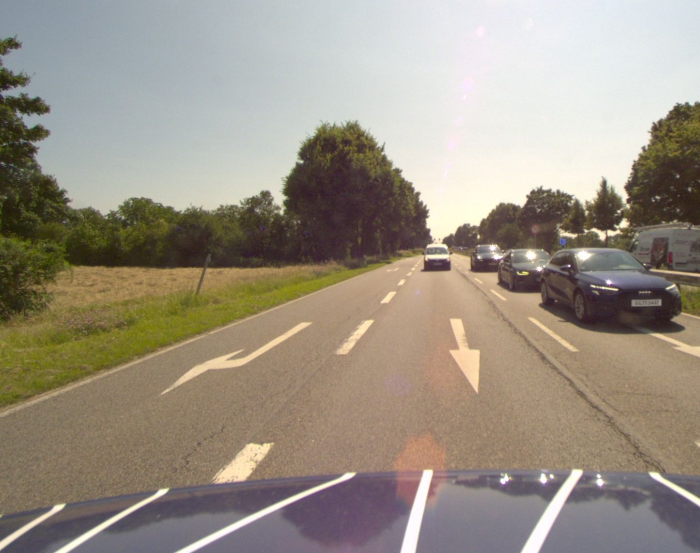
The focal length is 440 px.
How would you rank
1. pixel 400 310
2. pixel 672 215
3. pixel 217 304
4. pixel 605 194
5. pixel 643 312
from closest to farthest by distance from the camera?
pixel 643 312 → pixel 400 310 → pixel 217 304 → pixel 672 215 → pixel 605 194

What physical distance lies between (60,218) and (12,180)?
246 cm

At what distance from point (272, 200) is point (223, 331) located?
57252 mm

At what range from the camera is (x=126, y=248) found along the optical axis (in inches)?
2682

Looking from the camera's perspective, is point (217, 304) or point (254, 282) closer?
point (217, 304)

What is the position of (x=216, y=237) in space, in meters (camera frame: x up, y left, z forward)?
(5.48, 17.36, 64.27)

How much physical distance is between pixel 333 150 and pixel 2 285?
2743 centimetres

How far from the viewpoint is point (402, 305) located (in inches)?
497

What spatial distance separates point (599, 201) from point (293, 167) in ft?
120

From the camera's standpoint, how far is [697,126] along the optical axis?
24.9 meters

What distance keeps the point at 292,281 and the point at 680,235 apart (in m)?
18.9

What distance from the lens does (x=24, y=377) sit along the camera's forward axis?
6.83 meters

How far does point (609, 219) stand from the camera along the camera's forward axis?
49063 millimetres

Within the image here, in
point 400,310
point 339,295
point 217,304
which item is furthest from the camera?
point 339,295

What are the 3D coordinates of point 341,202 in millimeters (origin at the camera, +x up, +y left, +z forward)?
(6463, 399, 38879)

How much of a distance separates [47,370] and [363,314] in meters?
6.13

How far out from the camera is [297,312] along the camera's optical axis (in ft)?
40.2

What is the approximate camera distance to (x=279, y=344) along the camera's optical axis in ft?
27.1

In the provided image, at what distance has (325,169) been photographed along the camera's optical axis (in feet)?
123

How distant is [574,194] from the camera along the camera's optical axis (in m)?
67.0

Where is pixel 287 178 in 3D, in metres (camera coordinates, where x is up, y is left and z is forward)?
(8.76, 5.10, 40.52)

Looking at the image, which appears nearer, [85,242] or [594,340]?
[594,340]

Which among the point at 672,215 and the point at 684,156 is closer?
the point at 684,156
